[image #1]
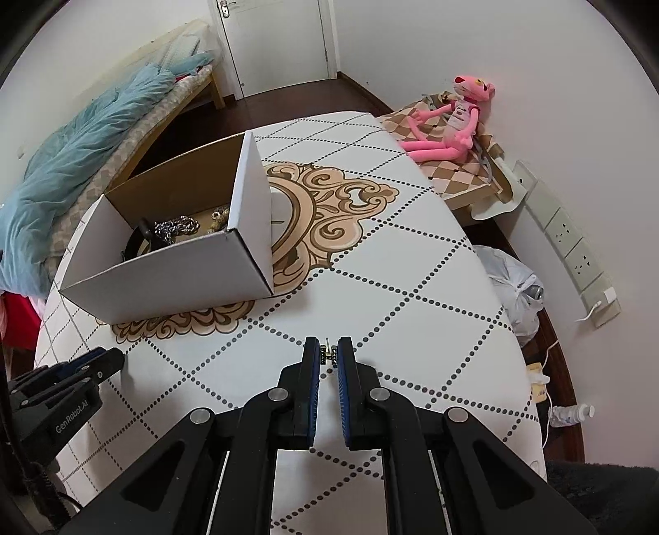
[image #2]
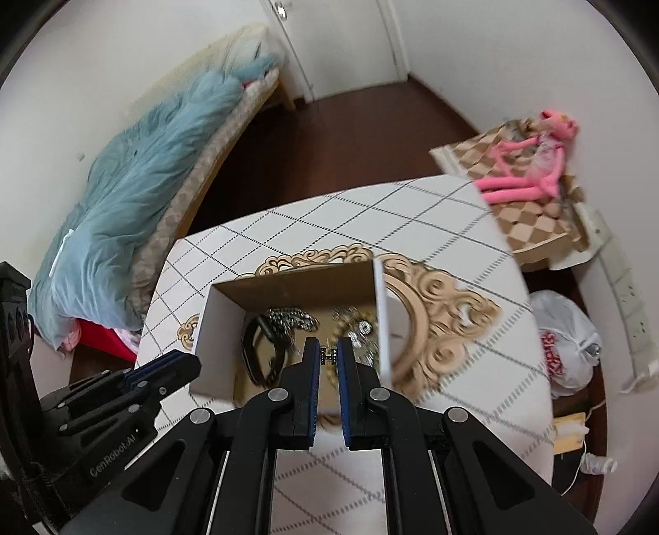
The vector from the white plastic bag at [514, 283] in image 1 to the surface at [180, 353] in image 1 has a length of 0.583 meters.
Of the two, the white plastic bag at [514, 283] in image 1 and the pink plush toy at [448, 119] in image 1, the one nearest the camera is the white plastic bag.
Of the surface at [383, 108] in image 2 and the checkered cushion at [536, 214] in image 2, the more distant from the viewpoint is the surface at [383, 108] in image 2.
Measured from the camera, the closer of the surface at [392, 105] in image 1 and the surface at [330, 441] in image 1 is the surface at [330, 441] in image 1.
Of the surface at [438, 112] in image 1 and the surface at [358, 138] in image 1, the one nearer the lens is the surface at [358, 138] in image 1.
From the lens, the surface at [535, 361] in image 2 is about 0.175 meters away.
